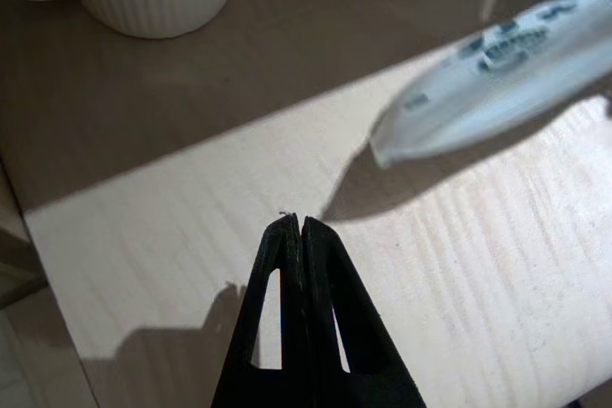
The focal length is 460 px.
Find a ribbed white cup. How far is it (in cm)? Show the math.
Location: (148, 12)
Edges: (89, 12), (217, 12)
Apparent size = 217 − 89 = 128 px
Physical size ≈ 6.7 cm
Distance from the camera = focal length × physical size ÷ apparent size = 460 × 6.7 ÷ 128 = 24.1 cm
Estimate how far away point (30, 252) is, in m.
0.226
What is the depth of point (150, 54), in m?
0.243
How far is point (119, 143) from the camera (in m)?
0.230
